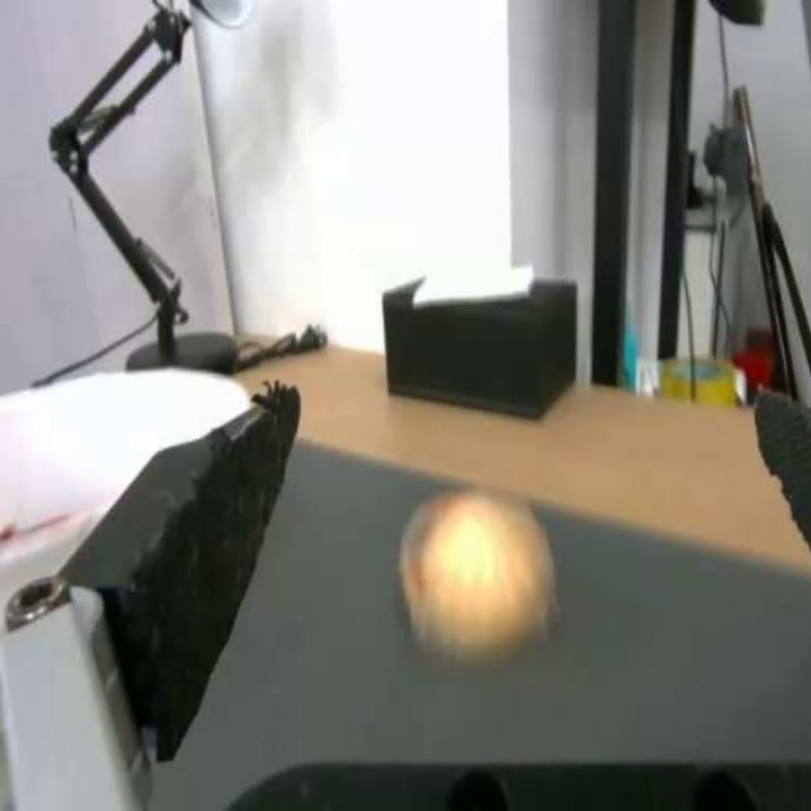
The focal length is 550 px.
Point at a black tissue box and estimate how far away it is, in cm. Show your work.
Position in the image: (482, 344)
Edges: (383, 327), (576, 348)
Size in the image = √((576 - 383)² + (348 - 327)²) = 194 px
Real size ≈ 22.7 cm
Depth = focal length × real size / size in the image = 550 × 22.7 / 194 = 64.4 cm
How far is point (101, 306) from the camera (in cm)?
109.1
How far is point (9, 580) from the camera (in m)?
0.235
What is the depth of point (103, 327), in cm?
110.6
